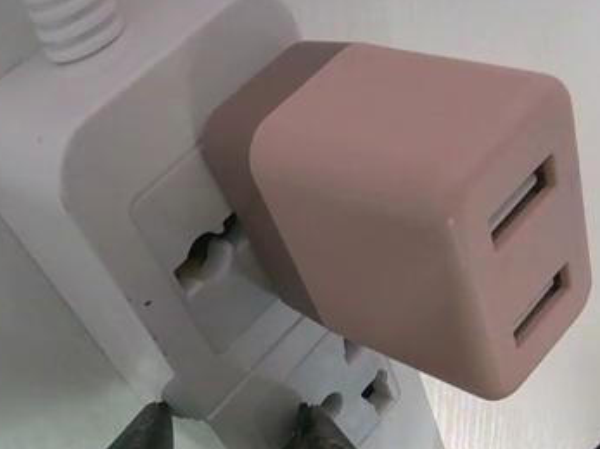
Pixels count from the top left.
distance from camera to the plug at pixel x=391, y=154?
It's about 8.5 centimetres away.
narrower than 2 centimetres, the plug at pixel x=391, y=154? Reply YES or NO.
NO
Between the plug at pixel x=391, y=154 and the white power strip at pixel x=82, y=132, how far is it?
3.9 centimetres
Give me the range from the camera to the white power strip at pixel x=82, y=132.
Its depth is about 9.5 centimetres.
